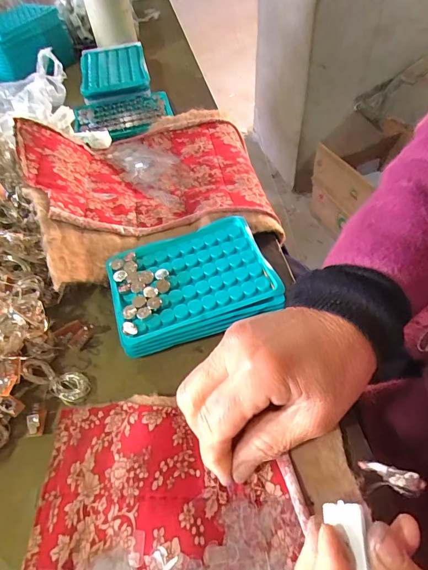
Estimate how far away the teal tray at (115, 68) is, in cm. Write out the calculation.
Opposite edges: (81, 77), (146, 65)
Actual size ≈ 10.1 cm
Apparent size = sqrt((146 - 81)^2 + (77 - 65)^2) = 66 px
Focal length ≈ 380 px
Distance from the camera = focal length * actual size / apparent size = 380 * 10.1 / 66 = 58.2 cm
